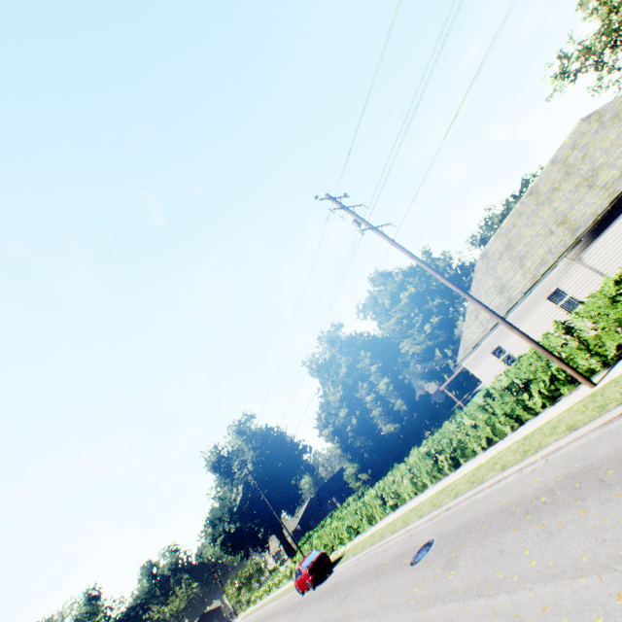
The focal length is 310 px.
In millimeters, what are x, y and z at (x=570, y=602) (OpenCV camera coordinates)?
(3455, 3883, 4148)

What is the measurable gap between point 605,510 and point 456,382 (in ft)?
159

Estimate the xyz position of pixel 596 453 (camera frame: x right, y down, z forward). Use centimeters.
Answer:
(597, 298, 651)

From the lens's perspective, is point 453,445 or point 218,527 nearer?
point 453,445

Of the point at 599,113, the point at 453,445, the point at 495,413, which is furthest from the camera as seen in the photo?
the point at 599,113

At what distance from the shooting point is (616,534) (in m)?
4.42

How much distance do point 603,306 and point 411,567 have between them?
32.1 feet

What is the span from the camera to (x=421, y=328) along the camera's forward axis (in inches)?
2029

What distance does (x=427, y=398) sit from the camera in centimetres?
4916

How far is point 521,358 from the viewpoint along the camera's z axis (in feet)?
37.5

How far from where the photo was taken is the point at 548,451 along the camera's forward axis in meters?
8.34

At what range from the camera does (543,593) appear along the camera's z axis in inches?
182

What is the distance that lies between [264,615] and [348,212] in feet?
131

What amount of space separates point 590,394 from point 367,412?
55.0 metres

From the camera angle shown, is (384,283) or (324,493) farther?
(384,283)

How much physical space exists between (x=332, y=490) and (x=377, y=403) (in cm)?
1494

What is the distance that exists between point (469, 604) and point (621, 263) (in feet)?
56.8

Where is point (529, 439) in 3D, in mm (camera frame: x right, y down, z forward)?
(7021, 4144, 10008)

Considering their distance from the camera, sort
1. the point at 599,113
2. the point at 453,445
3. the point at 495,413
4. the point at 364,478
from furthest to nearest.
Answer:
the point at 364,478, the point at 599,113, the point at 453,445, the point at 495,413

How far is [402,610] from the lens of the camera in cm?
786

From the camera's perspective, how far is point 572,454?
7277 millimetres

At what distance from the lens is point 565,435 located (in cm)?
808

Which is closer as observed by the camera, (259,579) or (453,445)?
(453,445)
